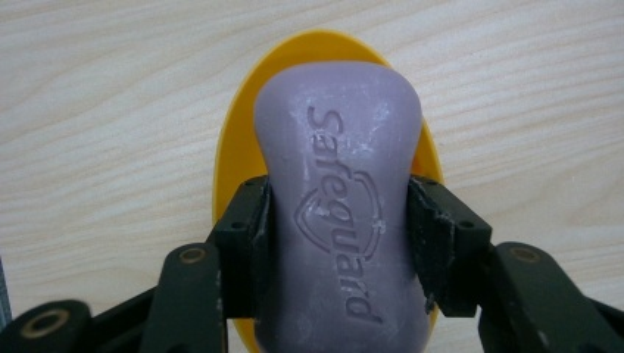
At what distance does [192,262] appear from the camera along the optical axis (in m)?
0.066

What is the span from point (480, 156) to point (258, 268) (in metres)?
0.133

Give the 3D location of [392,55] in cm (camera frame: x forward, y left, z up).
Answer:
(16.0, -4.0, 6.1)

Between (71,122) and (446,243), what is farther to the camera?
(71,122)

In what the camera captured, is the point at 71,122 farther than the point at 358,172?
Yes

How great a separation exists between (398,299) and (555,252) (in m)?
0.130

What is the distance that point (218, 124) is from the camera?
161mm

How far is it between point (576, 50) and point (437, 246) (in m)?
0.155

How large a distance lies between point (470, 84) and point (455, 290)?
123 millimetres

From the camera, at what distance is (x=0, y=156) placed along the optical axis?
162 mm

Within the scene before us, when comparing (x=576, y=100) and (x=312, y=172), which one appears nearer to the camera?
(x=312, y=172)

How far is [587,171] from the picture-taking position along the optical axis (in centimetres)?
15.9

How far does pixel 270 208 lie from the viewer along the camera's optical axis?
88mm

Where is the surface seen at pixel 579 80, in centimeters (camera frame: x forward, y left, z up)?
(15.9, -13.4, 4.9)

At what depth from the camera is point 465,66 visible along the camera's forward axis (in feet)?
0.524

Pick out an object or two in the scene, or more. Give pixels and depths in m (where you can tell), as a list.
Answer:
- oval yellow dish (234, 158)
- lilac soap bar (339, 199): 0.077 m

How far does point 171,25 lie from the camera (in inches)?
6.37

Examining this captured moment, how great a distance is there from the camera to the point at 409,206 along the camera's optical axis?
8.8 centimetres
